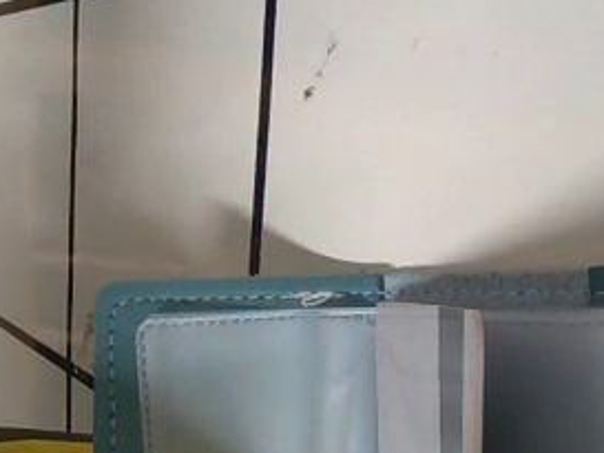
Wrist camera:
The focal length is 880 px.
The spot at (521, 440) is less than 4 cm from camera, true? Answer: no
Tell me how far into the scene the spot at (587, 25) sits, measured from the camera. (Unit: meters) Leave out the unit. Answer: 0.103
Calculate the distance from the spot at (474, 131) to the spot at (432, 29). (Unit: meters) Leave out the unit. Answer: 0.018
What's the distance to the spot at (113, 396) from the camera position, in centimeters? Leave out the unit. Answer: 14.9
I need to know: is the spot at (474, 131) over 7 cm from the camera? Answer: yes
